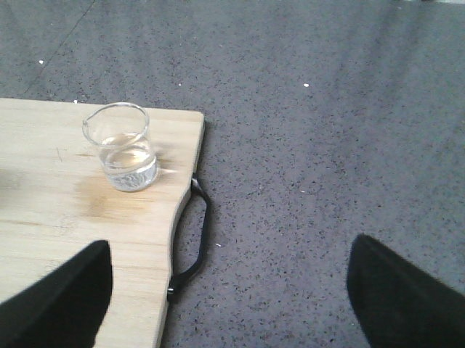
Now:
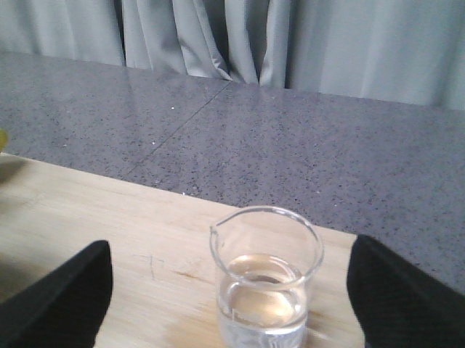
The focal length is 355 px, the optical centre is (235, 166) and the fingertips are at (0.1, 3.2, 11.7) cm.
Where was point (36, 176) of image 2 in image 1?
out of view
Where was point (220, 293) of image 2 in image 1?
[101, 158]
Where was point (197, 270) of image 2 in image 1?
[90, 151]
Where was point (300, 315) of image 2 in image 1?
[150, 160]
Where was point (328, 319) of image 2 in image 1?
[173, 162]
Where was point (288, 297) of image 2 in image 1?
[141, 152]
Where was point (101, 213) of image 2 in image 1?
[12, 126]
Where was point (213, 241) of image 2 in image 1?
[84, 130]
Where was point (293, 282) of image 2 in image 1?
[134, 140]
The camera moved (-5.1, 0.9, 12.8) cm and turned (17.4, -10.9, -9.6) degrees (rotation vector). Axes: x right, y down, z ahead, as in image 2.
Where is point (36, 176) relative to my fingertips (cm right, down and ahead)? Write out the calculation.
In image 1: out of view, so can't triangulate
Depth by eye ≈ 30.0 cm
Right of the camera ≈ -16.6 cm
Down from the camera ≈ 0.9 cm
From the fingertips = (right, down, depth) - fingertips = (-16.6, 0.9, 30.0) - (0.1, 3.2, 11.7) = (-16.7, -2.3, 18.3) cm
Between the fingers? no
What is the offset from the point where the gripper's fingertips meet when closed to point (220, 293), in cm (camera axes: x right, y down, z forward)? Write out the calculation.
In image 1: (101, 158)
Lens distortion: small
With the camera's turn undone = (101, 158) rotated by (-17.4, 10.9, 9.6) degrees = (165, 249)
Parallax in x = 165 - 220 = -55 px
Pixels from centre = 165 - 235 = -70 px
Depth = (focal length · move right - pixels from centre · move ahead) / parallax = (355 · (-5.1) - (-70) · 12.8) / (-55) = (-1810.5 - (-896)) / (-55) = -914.5 / (-55) = 16.6 cm
Right of the camera = (x - centre x) · depth / focal length = (220 - 235) · 16.6 / 355 = -0.7 cm
Down from the camera = (y - centre y) · depth / focal length = (293 - 166) · 16.6 / 355 = 5.9 cm
From the fingertips = (right, down, depth) - fingertips = (-0.7, 5.9, 16.6) - (0.1, 3.2, 11.7) = (-0.8, 2.7, 4.9) cm
Between the fingers? no
